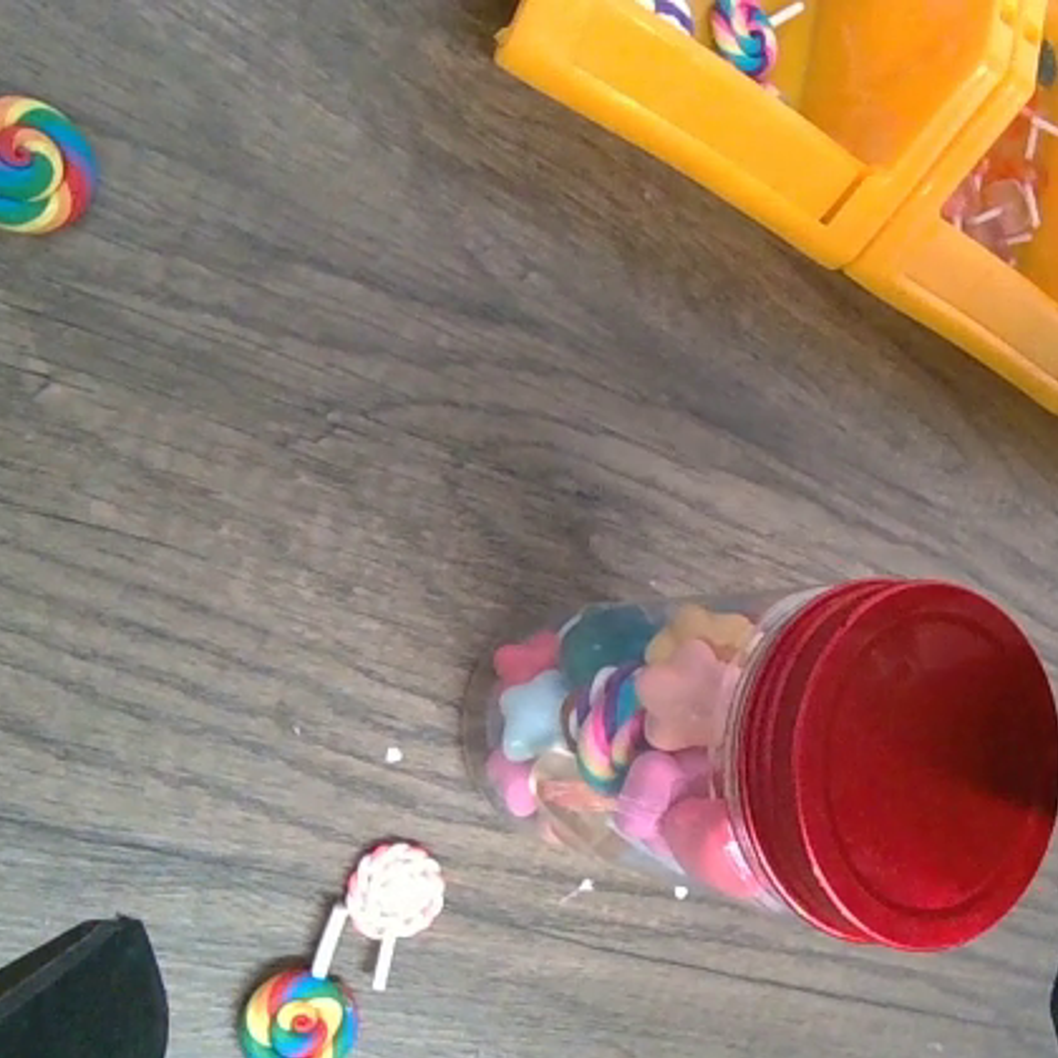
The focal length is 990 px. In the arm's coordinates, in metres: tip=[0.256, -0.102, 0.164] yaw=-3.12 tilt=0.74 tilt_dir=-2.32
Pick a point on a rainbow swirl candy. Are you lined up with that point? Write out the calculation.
Rainbow swirl candy: at (26, 164)
Spot straight below the gripper: (247, 806)
Gap right in the picture ≈ -0.048 m
Gap up in the picture ≈ 0.136 m
Picture right, in the arm's axes = (cos(yaw), sin(yaw)) = (cos(-3.12), sin(-3.12)) = (-1.000, -0.022)
Picture up, in the arm's axes = (-sin(yaw), cos(yaw)) = (0.022, -1.000)
Move = gap right × picture right + gap up × picture up = -0.048 × (-1.000, -0.022) + 0.136 × (0.022, -1.000) = (0.051, -0.135) m
Target = tip + move = (0.256, -0.102) + (0.051, -0.135) = (0.307, -0.237) m
Length of the move = √(0.051² + (-0.135)²) = 0.144 m
Lined up (within 0.02 m)? 0.144 ≥ 0.02, so no
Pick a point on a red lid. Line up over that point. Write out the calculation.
Red lid: at (900, 769)
Spot straight below the gripper: (247, 806)
Gap right in the picture ≈ 0.078 m
Gap up in the picture ≈ 0.012 m
Picture right, in the arm's axes = (cos(yaw), sin(yaw)) = (cos(-3.12), sin(-3.12)) = (-1.000, -0.022)
Picture up, in the arm's axes = (-sin(yaw), cos(yaw)) = (0.022, -1.000)
Move = gap right × picture right + gap up × picture up = 0.078 × (-1.000, -0.022) + 0.012 × (0.022, -1.000) = (-0.078, -0.014) m
Target = tip + move = (0.256, -0.102) + (-0.078, -0.014) = (0.178, -0.116) m
Length of the move = √((-0.078)² + (-0.014)²) = 0.079 m
Lined up to begin with (within 0.02 m)? 0.079 ≥ 0.02, so no
